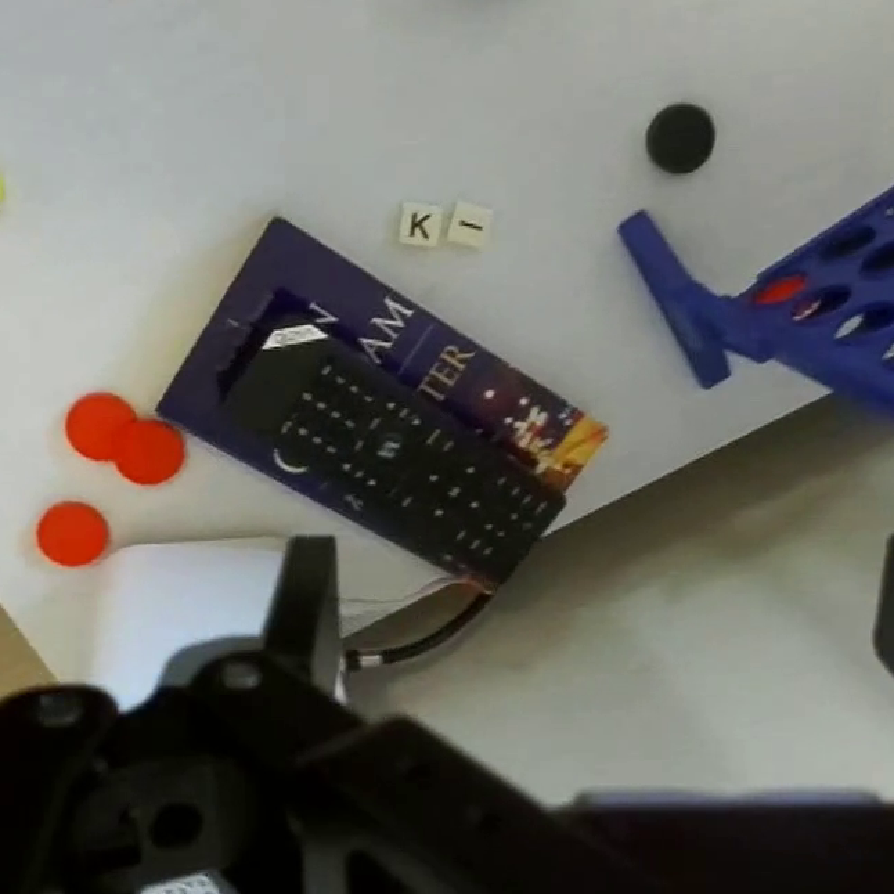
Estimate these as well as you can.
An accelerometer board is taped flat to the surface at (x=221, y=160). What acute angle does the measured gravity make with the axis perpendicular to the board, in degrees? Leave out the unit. 0
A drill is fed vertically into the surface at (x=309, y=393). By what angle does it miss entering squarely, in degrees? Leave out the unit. 6
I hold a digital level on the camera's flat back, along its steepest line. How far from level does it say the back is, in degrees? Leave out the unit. 24
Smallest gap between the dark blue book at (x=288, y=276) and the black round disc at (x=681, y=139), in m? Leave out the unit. 0.12
